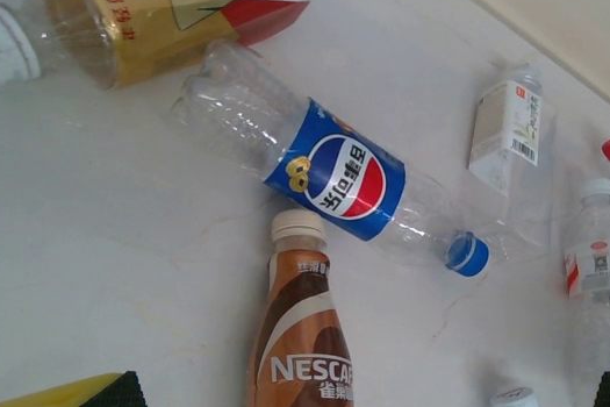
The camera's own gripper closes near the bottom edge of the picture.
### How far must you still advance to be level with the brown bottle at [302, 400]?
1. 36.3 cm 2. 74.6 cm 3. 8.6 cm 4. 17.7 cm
3

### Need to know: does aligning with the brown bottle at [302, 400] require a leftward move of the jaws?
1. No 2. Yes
2

